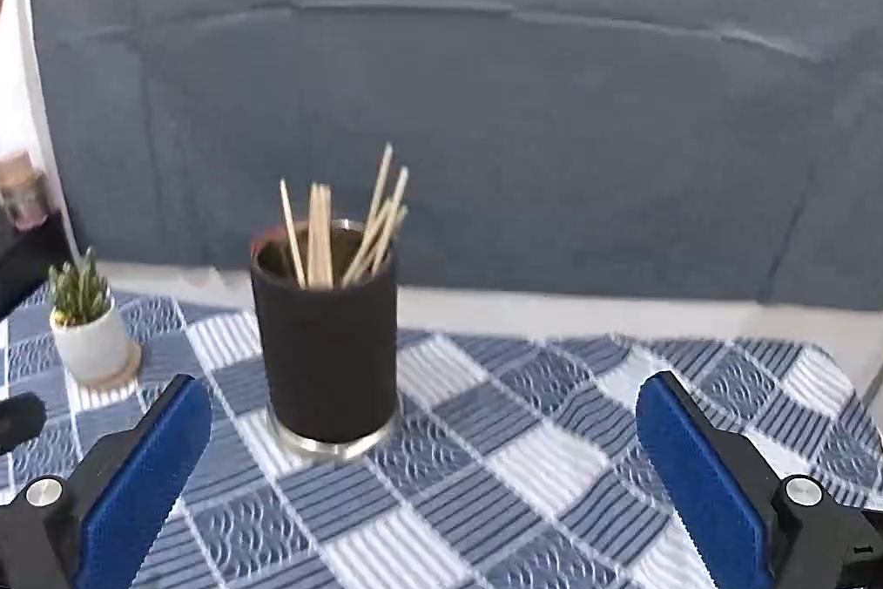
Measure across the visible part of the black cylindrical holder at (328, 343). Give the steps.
Physical size ≈ 9.7 cm
Edge pixels: (262, 347), (395, 344)
Apparent size = sqrt((395 - 262)^2 + (347 - 344)^2) = 133 px
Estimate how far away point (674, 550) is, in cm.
30.6
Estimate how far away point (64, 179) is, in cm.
61.1
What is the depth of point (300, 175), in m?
0.559
